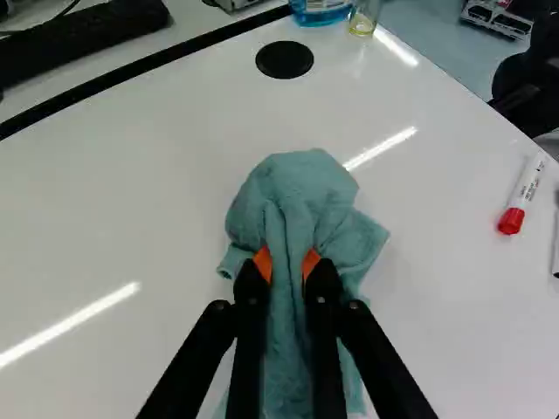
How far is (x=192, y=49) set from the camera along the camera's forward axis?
1.105ft

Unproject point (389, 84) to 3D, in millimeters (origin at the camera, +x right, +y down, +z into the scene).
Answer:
(151, -196, 303)

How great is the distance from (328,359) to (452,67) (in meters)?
2.153

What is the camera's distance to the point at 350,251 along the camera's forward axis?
16.0cm

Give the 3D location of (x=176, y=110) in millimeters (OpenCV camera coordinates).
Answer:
(-152, -148, 286)

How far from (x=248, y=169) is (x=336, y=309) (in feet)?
0.613

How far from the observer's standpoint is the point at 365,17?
322 millimetres

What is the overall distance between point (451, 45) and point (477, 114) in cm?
203.2

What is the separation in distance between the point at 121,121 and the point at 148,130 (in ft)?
0.141

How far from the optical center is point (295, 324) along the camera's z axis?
12.1 centimetres

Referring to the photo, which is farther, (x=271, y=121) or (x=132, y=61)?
(x=132, y=61)

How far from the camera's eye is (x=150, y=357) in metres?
0.180

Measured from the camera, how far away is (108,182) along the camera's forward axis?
244 mm

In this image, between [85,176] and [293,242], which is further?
[85,176]

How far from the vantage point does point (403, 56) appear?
32.6 centimetres

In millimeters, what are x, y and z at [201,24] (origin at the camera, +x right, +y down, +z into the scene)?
(-147, -331, 350)

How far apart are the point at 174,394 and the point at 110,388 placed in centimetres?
15.8

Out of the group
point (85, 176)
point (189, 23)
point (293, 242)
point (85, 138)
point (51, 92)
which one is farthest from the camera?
point (189, 23)

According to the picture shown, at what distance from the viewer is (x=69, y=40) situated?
303 millimetres

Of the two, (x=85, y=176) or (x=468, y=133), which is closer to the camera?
(x=85, y=176)

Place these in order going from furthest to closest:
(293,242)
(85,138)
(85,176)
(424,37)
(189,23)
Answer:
1. (424,37)
2. (189,23)
3. (85,138)
4. (85,176)
5. (293,242)

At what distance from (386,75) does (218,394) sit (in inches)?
17.28

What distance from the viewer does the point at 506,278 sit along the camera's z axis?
0.204 m
